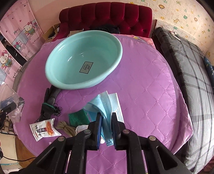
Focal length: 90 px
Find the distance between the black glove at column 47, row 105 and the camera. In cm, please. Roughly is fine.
23 centimeters
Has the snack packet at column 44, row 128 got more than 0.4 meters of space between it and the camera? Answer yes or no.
no
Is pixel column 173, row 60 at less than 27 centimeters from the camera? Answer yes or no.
no
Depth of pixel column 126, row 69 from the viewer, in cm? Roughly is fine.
31 centimeters
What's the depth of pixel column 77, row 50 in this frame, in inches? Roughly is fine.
14 inches
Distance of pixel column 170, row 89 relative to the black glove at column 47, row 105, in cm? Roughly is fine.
45 centimeters
